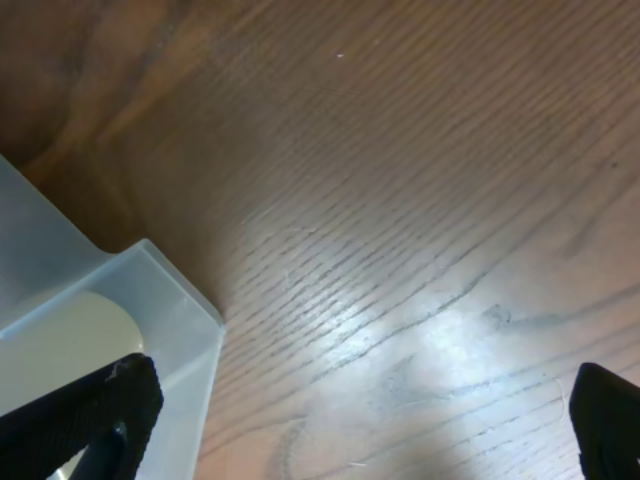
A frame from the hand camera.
Which object has the greater depth, the point at [223, 352] or the point at [156, 104]? Use a full sentence.
Checking the point at [223, 352] against the point at [156, 104], the farther from the camera turns out to be the point at [223, 352].
distance from the point at [592, 258] to the point at [378, 363], in cm? Use a full sentence.
The segment joining the point at [592, 258] and the point at [378, 363] has a length of 12.7 cm.
distance from camera to the point at [592, 258], in cm? Use a full sentence.
The camera depth at the point at [592, 258] is 21.2 cm.
Please determine how far apart the point at [470, 182] and the point at [156, 104] are. Answer in cm. Use a full sentence.
The real-world distance between the point at [470, 182] and the point at [156, 104] is approximately 14.6 cm.
How far back from the lens is the point at [378, 363], in cm? Use a full sentence.
The distance between the lens and the point at [378, 363] is 24.1 cm.
Please give distance of the point at [223, 352] from the point at [278, 159]. Answer in cm. Use a full sentence.
A straight line from the point at [223, 352] to the point at [278, 159] would be 11.2 cm long.
Okay, the point at [470, 182] versus the point at [594, 351]: which one's closer to the camera? Use a full sentence.
The nearer to the camera, of the point at [470, 182] and the point at [594, 351], is the point at [470, 182].
What's the camera depth reading for the point at [278, 159], in cm? Use a full sentence.
The camera sees the point at [278, 159] at a depth of 20.1 cm.
